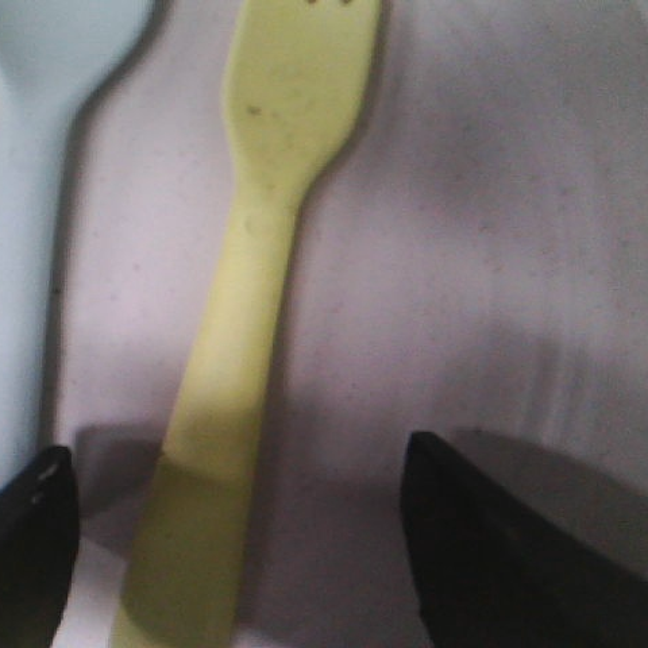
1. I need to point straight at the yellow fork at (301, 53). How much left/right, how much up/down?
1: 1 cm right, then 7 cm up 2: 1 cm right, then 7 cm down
1: 1 cm right, then 7 cm up
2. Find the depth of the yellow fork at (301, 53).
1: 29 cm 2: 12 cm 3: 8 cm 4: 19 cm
2: 12 cm
